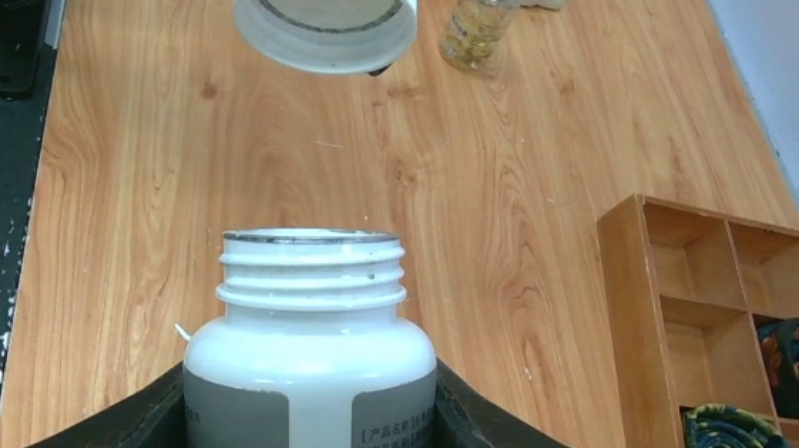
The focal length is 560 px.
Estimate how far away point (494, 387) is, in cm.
40.1
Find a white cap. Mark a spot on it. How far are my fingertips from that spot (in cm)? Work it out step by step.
Where the fingertips would meet: pixel (315, 363), depth ≈ 14.9 cm
White cap: pixel (325, 13), depth ≈ 11.4 cm
Forward = object depth - fingertip depth = 11.4 - 14.9 = -3.5 cm
Right of the fingertips ≈ 0.4 cm
Down from the fingertips ≈ -7.7 cm
Distance = √(forward² + right² + down²) = √((-3.5)² + 0.4² + (-7.7)²) = 8.5 cm
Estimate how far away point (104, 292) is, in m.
0.359
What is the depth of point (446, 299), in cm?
42.0
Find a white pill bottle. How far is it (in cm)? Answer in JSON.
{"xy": [309, 383], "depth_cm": 8.9}
